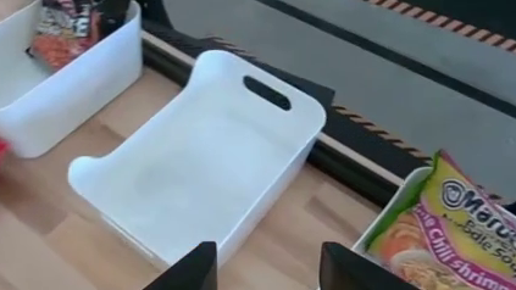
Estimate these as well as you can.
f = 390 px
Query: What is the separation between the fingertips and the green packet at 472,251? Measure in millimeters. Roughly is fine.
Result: 242 mm.
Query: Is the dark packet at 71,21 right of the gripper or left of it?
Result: Left.
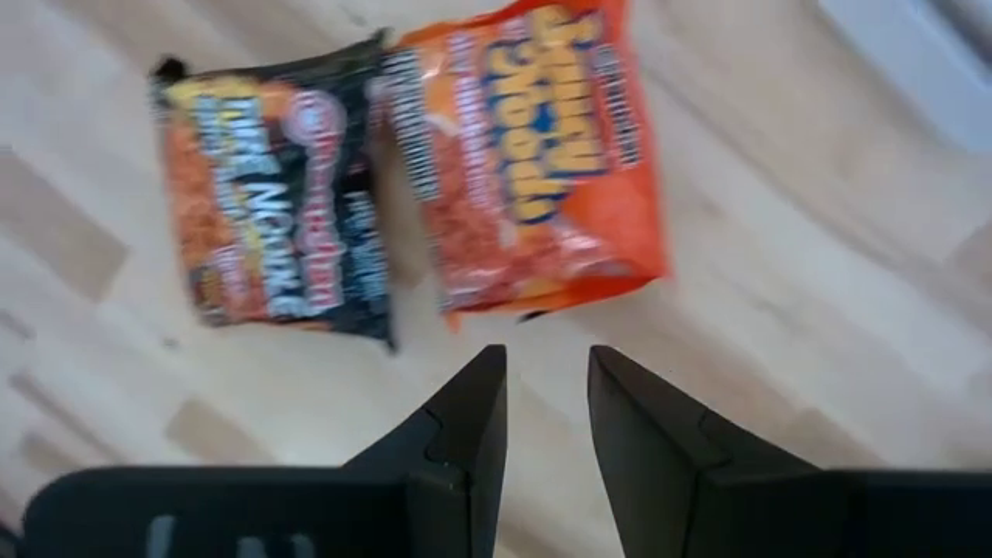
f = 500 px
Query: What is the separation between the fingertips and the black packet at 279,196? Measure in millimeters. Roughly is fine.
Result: 171 mm.
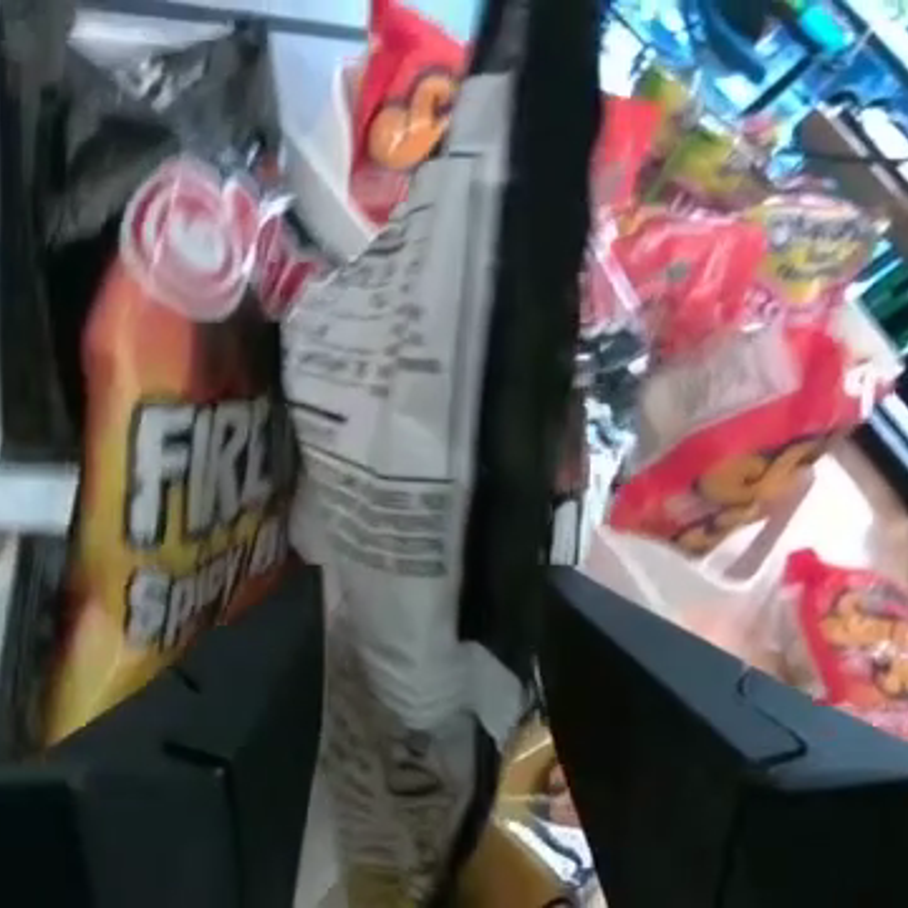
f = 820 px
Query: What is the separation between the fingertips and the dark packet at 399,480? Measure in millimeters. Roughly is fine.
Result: 23 mm.
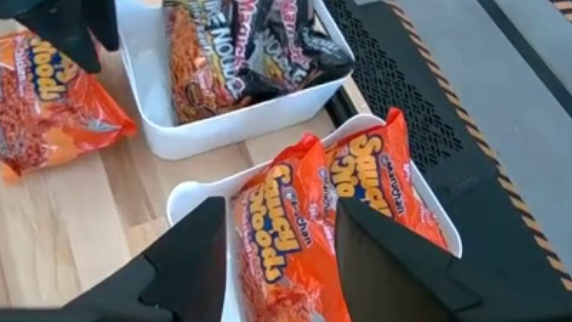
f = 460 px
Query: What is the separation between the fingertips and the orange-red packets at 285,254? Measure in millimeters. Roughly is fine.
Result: 226 mm.
